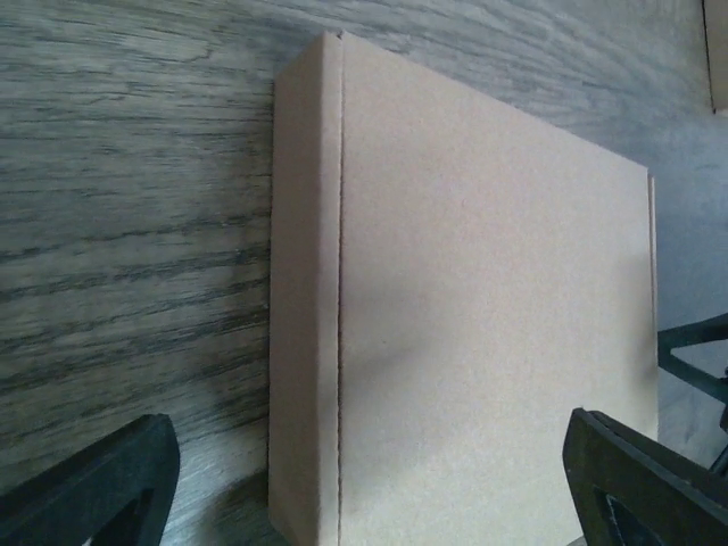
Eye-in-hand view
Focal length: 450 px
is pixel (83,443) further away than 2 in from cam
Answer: Yes.
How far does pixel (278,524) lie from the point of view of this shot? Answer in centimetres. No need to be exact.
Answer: 12 cm.
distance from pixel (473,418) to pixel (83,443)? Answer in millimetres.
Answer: 105 mm.
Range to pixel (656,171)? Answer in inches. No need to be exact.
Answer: 13 in.
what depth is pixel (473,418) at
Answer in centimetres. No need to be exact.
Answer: 14 cm.
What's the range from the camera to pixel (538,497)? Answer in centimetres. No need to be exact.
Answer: 16 cm.
